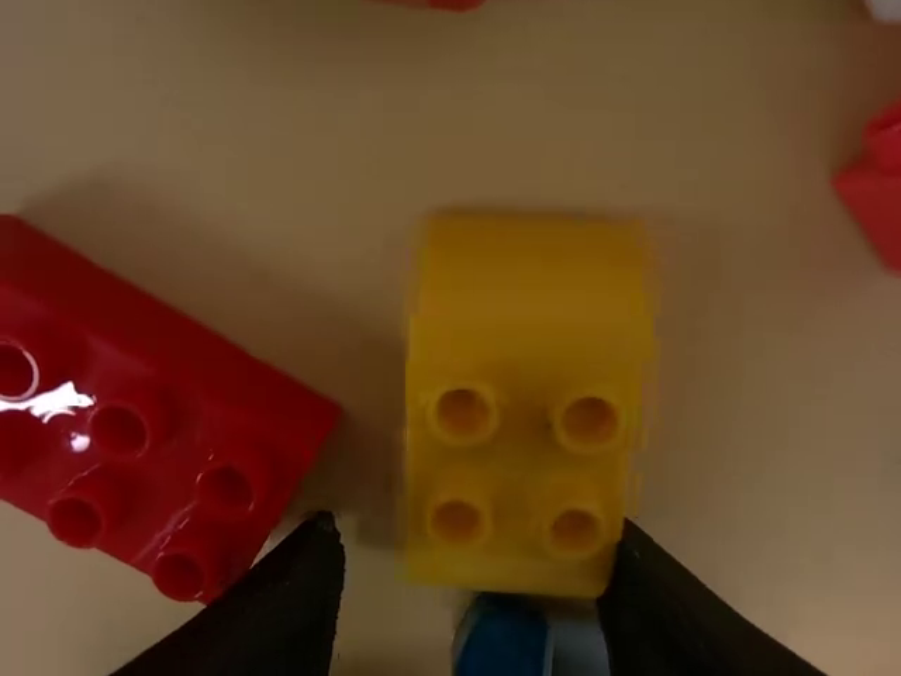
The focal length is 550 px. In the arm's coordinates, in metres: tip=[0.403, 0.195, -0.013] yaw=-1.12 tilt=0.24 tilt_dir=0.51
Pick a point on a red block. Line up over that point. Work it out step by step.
Red block: at (161, 449)
Where the gripper would land: (465, 542)
Error right in the picture ≈ -0.045 m
Error up in the picture ≈ 0.023 m
Picture right, in the arm's axes = (cos(yaw), sin(yaw)) = (cos(-1.12), sin(-1.12)) = (0.436, -0.900)
Picture up, in the arm's axes = (-sin(yaw), cos(yaw)) = (0.900, 0.436)
Move = error right * picture right + error up * picture up = -0.045 * (0.436, -0.900) + 0.023 * (0.900, 0.436) = (0.001, 0.051) m
New position = tip + move = (0.403, 0.195) + (0.001, 0.051) = (0.404, 0.246) m
Distance to move = sqrt(0.001^2 + 0.051^2) = 0.051 m
Already lined up (within 0.02 m)? 0.051 >= 0.02, so no
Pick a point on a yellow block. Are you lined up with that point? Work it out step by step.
Yellow block: at (530, 358)
Where the gripper would land: (465, 542)
Error right in the picture ≈ 0.009 m
Error up in the picture ≈ 0.037 m
Picture right, in the arm's axes = (cos(yaw), sin(yaw)) = (cos(-1.12), sin(-1.12)) = (0.436, -0.900)
Picture up, in the arm's axes = (-sin(yaw), cos(yaw)) = (0.900, 0.436)
Move = error right * picture right + error up * picture up = 0.009 * (0.436, -0.900) + 0.037 * (0.900, 0.436) = (0.037, 0.008) m
New position = tip + move = (0.403, 0.195) + (0.037, 0.008) = (0.440, 0.203) m
Distance to move = sqrt(0.037^2 + 0.008^2) = 0.038 m
Lined up (within 0.02 m)? 0.038 >= 0.02, so no
